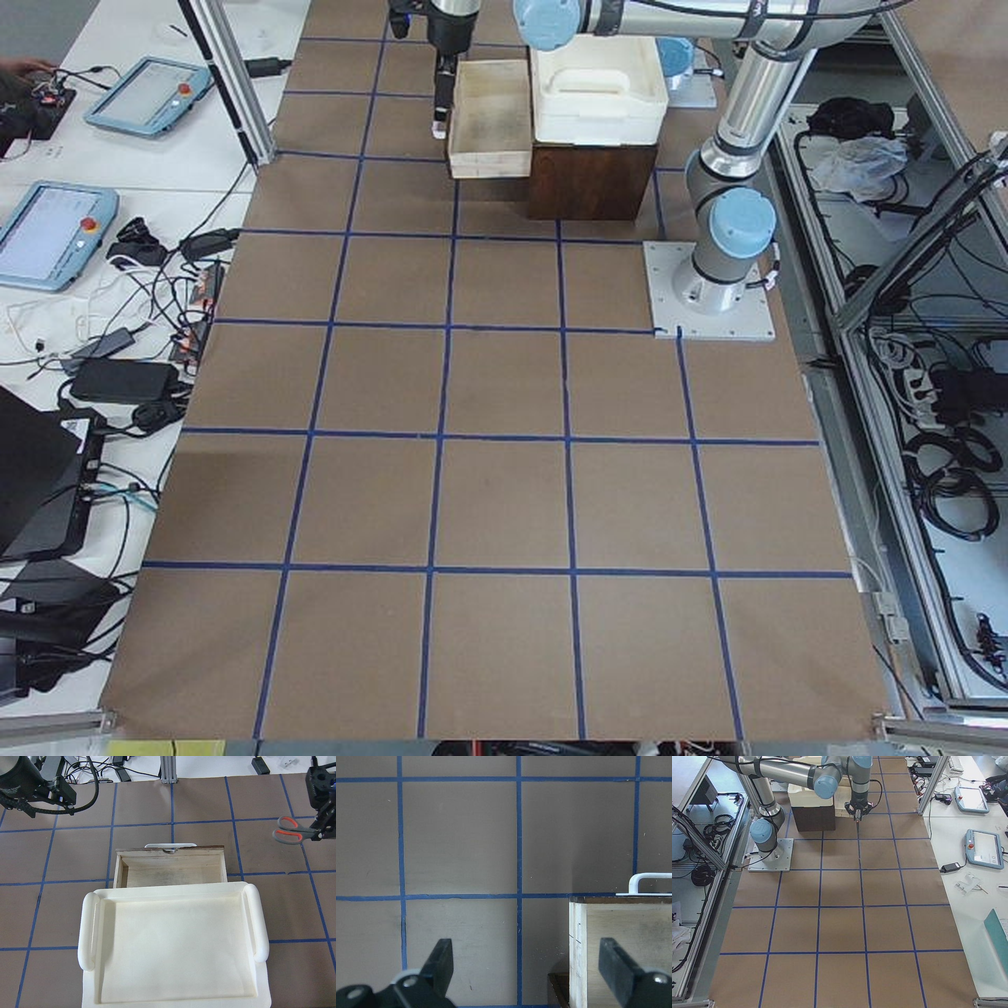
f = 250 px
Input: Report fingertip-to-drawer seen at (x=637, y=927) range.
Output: 0.310 metres
